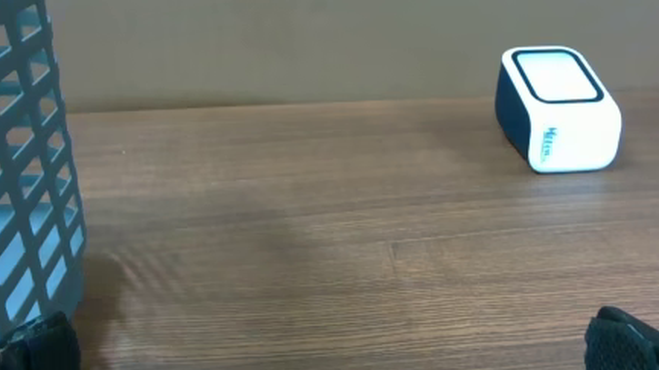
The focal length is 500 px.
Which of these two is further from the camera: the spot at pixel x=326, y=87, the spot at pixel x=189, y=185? The spot at pixel x=326, y=87
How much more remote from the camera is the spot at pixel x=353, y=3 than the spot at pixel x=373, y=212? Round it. 0.14 metres
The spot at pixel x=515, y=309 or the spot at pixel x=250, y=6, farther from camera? The spot at pixel x=250, y=6
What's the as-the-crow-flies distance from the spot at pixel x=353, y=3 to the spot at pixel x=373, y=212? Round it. 0.27 metres
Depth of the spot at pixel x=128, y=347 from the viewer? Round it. 0.31 metres
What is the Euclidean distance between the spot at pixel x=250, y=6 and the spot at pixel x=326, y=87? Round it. 0.13 metres
